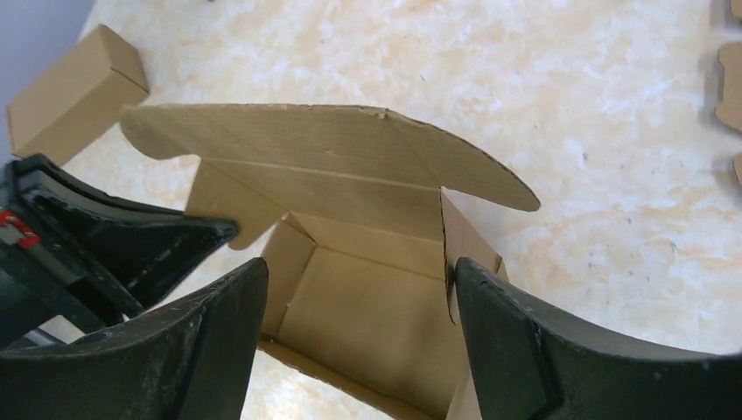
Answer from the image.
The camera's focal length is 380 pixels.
Question: Grasp planning: width of the brown cardboard box near (66, 109)? Roughly is fine.
Answer: 11 centimeters.

Question: How much length does the brown cardboard box near (66, 109) have? Roughly is fine.
Answer: 20 centimeters.

Question: Report the depth value at the brown cardboard box near (66, 109). Roughly is fine.
Answer: 46 centimeters.

